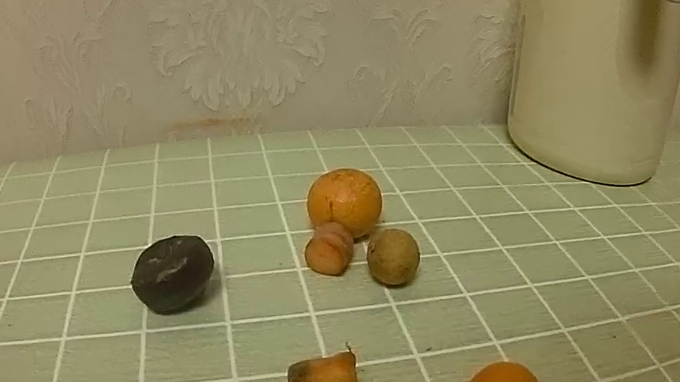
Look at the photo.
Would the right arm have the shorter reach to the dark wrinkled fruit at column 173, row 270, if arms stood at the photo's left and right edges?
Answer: no
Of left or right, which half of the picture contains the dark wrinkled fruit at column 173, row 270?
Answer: left
